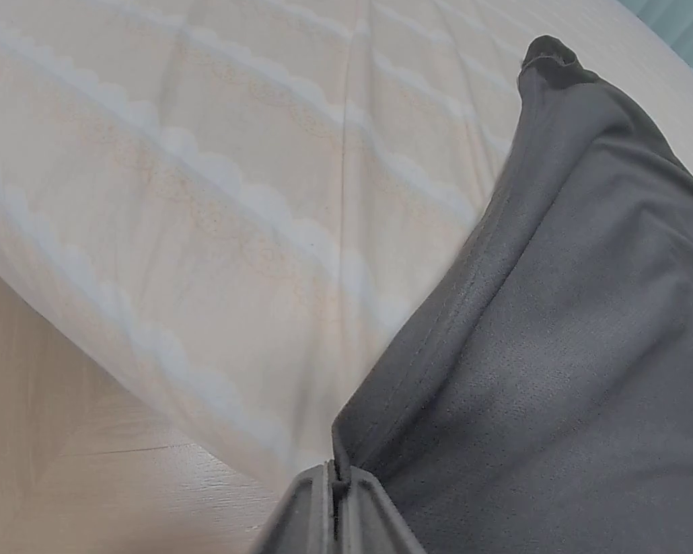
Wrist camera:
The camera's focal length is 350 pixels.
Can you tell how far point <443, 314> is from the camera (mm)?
Approximately 133 mm.
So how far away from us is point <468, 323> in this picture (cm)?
Approximately 13.7 cm.
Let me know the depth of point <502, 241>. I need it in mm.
Approximately 156 mm.
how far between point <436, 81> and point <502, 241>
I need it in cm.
Approximately 13.6 cm.
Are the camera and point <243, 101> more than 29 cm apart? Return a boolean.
False
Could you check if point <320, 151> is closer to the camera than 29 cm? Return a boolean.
True
